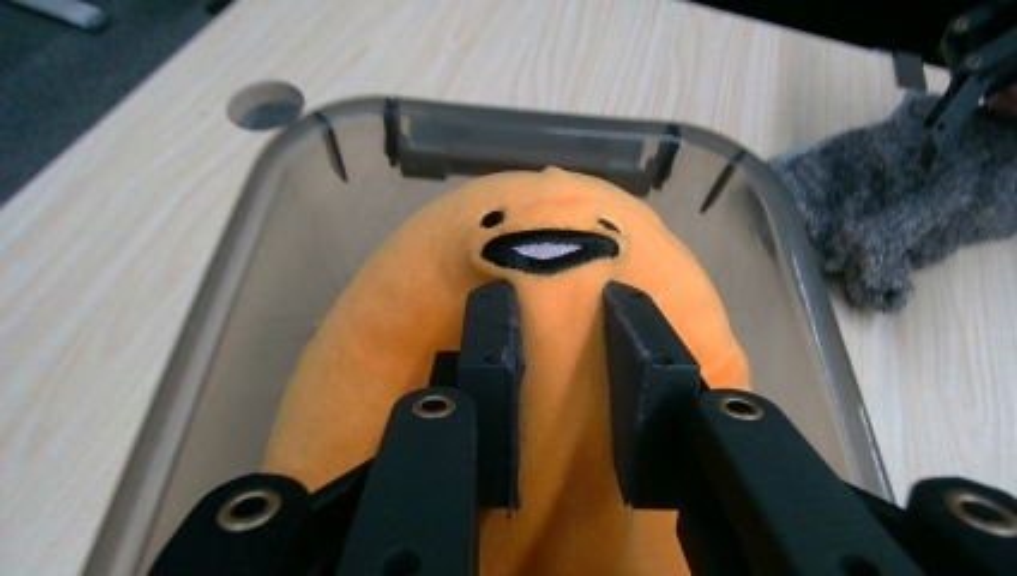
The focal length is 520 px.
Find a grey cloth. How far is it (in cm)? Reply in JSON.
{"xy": [891, 212], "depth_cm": 27.0}
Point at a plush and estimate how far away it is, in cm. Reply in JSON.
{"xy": [545, 231], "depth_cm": 11.3}
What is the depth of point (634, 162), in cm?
17.9
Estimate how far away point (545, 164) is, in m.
0.18
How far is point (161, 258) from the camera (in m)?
0.28
